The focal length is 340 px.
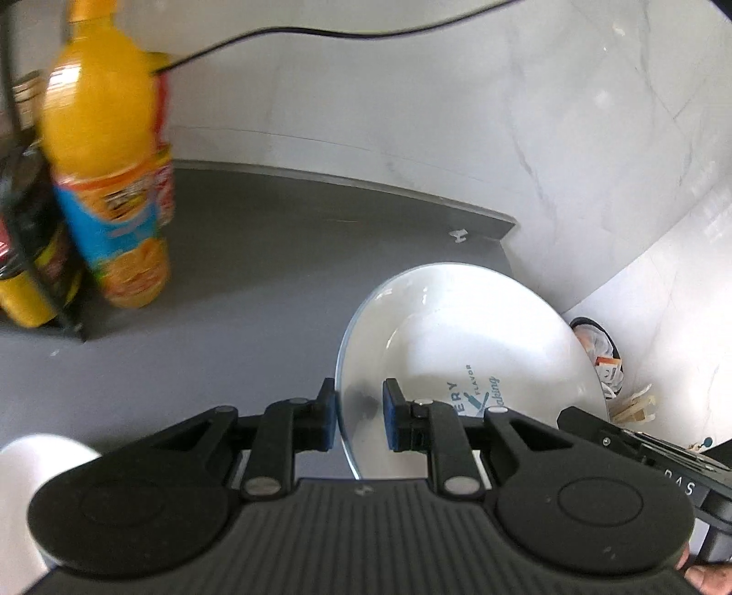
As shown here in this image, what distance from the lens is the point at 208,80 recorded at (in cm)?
26.7

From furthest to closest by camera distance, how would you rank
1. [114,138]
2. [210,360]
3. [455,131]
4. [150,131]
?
[455,131], [210,360], [150,131], [114,138]

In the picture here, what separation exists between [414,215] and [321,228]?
140 mm

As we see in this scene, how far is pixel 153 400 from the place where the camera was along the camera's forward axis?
0.840 feet

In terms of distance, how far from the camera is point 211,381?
28.6 cm

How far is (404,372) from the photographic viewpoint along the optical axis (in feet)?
0.572

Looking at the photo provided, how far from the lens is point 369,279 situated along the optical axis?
410mm

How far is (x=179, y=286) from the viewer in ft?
1.050

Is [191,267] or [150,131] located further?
[191,267]

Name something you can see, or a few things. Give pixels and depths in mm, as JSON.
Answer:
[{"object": "grey counter", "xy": [275, 275], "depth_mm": 368}, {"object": "white plate", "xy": [462, 353], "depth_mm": 190}]

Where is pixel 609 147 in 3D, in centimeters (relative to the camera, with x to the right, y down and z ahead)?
(39.5, -24.7, 39.0)

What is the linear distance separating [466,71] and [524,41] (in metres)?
0.082

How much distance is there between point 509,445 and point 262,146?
1.274 feet

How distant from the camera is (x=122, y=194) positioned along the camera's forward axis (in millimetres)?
182

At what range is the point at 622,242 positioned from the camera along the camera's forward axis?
0.644 meters

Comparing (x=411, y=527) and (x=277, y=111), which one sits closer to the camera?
(x=411, y=527)

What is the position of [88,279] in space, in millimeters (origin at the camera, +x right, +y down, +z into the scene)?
(-293, -24, 279)

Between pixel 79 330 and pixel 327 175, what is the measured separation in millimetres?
338
